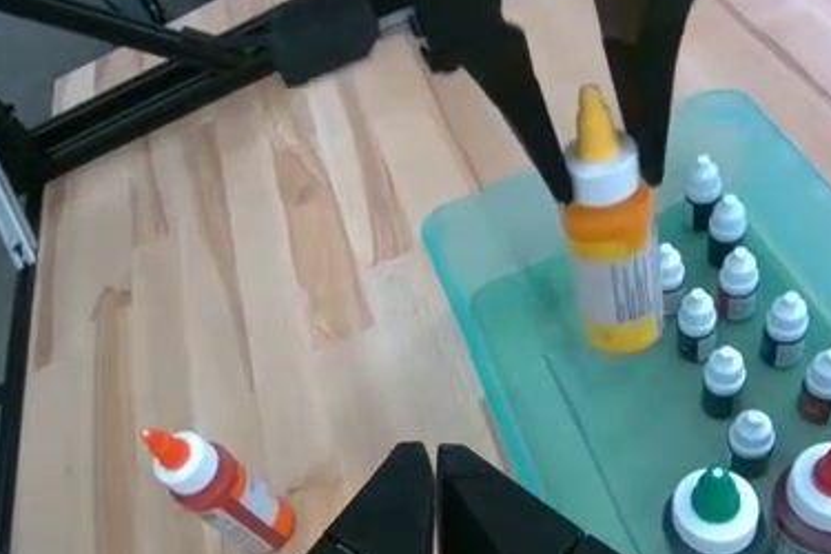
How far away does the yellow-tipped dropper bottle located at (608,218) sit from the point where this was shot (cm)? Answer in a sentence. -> The estimated depth of the yellow-tipped dropper bottle located at (608,218) from the camera is 26.2 cm.
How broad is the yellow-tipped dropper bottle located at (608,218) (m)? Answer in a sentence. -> A grasp on the yellow-tipped dropper bottle located at (608,218) requires a jaw opening of about 0.032 m.
